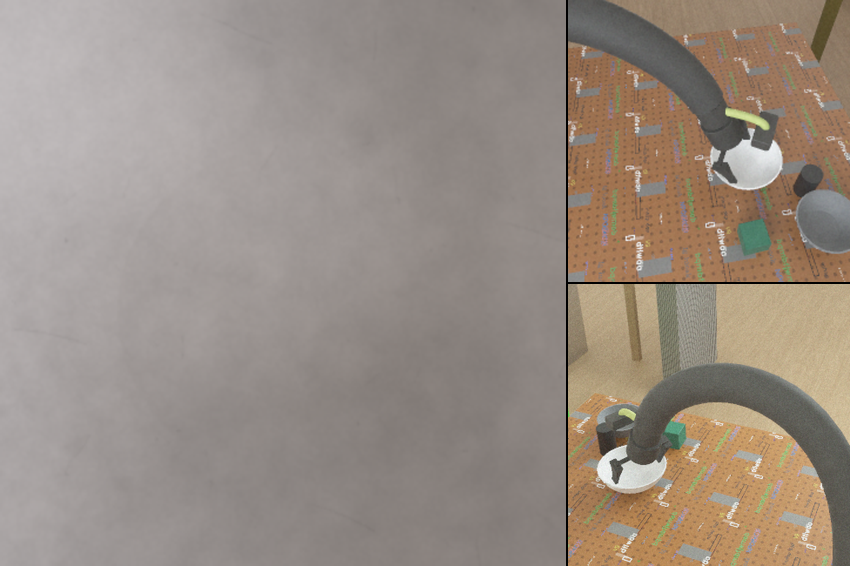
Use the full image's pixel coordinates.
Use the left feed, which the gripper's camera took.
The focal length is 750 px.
Give me the depth of the bowl at [299, 249]. Use meters.
=> Approximately 0.139 metres.
How far does the spot at [484, 203] sit from the bowl at [299, 249] (meters)?
=> Approximately 0.035 metres.
Along the viewing direction, how far away is the spot at [130, 195] (meters)?
=> Approximately 0.139 metres.
Give me the range from the camera to the spot at [208, 276]. Use meters.
=> Approximately 0.141 metres.
How much distance separates the camera from the spot at [484, 203] (meters)?
=> Approximately 0.135 metres.
what depth is the spot at [500, 375] at
Use meters.
=> Approximately 0.139 metres.
So how far away from us is the spot at [381, 152] in this picture (meters)?
=> Approximately 0.136 metres.
